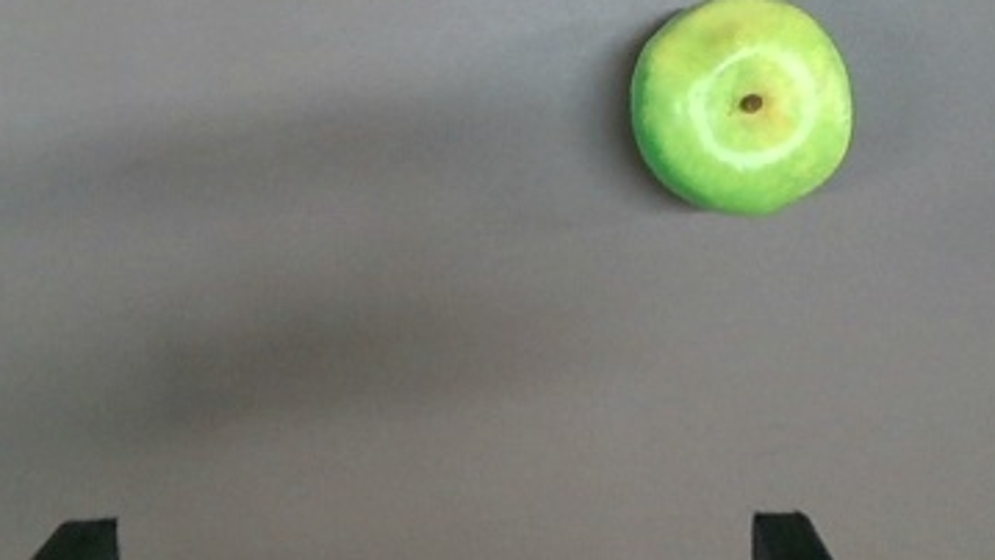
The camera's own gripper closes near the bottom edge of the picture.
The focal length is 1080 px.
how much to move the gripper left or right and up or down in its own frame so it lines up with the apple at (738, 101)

0.094 metres right, then 0.050 metres up

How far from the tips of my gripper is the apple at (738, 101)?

~0.244 metres

